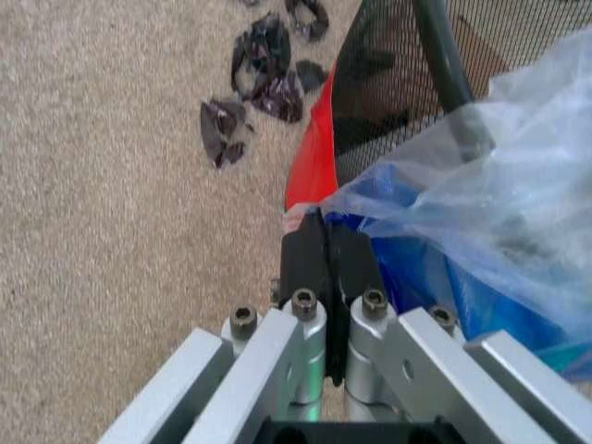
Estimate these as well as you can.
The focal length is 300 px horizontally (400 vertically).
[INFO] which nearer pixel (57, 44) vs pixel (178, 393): pixel (178, 393)
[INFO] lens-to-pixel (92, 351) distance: 0.276m
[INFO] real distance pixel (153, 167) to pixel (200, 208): 0.058m
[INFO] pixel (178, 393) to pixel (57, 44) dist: 0.369m
